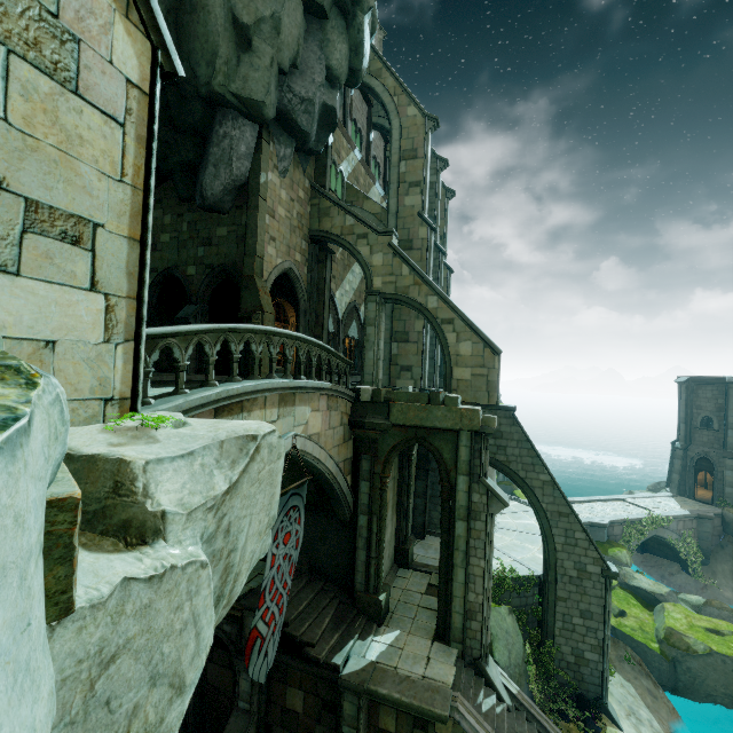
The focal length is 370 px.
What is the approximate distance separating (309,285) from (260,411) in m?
11.6

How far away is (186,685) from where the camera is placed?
2811 mm

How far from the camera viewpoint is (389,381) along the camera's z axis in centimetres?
2141

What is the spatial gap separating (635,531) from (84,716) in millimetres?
30477

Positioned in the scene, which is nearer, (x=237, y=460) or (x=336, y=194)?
(x=237, y=460)

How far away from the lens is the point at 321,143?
1770cm

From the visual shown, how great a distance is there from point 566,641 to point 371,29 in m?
27.9

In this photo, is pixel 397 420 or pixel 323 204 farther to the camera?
pixel 323 204

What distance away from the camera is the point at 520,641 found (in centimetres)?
1434

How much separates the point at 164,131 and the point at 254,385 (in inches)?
544

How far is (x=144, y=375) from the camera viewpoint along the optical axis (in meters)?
5.77

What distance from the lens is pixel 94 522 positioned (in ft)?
9.62

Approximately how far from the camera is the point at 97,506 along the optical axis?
297cm

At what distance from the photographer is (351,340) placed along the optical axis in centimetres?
2456

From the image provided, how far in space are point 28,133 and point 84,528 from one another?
3855mm

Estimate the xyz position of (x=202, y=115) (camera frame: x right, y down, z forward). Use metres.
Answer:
(-6.37, -9.74, 14.20)

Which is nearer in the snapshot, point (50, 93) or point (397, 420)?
point (50, 93)

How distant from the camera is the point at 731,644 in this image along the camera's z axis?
15.9 metres

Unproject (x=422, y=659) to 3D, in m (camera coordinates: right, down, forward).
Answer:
(1.71, 9.03, 11.30)

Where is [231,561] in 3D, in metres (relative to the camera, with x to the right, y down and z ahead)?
(-1.38, 2.00, 3.75)

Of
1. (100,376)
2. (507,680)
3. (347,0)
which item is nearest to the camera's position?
(100,376)

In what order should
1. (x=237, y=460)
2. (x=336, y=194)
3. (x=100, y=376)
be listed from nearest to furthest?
(x=237, y=460)
(x=100, y=376)
(x=336, y=194)

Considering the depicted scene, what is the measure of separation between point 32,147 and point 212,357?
3.97m
